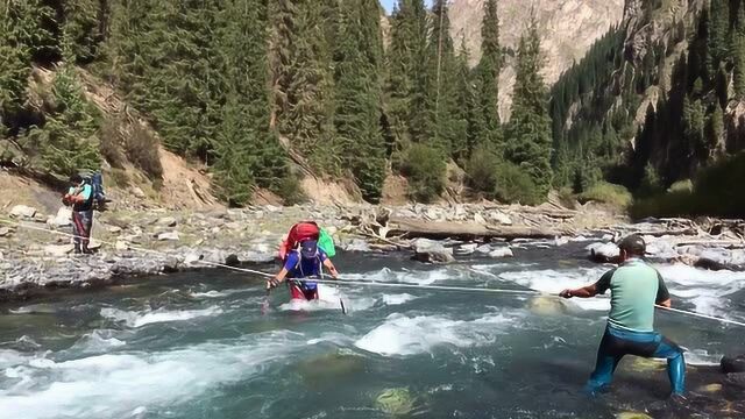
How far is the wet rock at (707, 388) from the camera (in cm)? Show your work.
Endpoints: (696, 390), (722, 387)
Actual span ≈ 32.2 cm
Span in pixels = √((722 − 696)² + (390 − 387)²) = 26 px
Focal length ≈ 660 px
Distance from the camera = focal length × actual span / span in pixels = 660 × 32.2 / 26 = 817.4 cm
